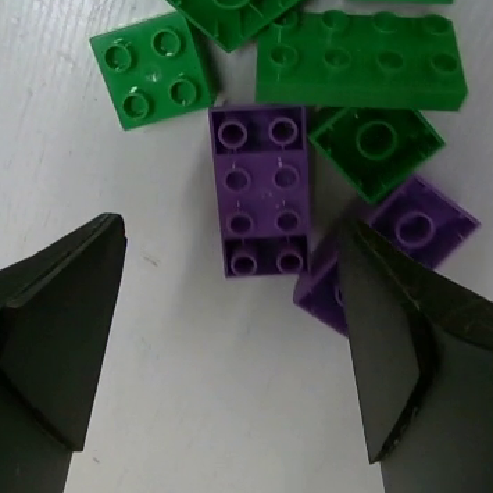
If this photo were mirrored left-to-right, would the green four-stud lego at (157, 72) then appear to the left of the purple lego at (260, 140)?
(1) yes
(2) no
(2)
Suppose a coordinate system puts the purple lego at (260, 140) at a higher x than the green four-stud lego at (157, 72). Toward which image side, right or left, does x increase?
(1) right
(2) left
(1)
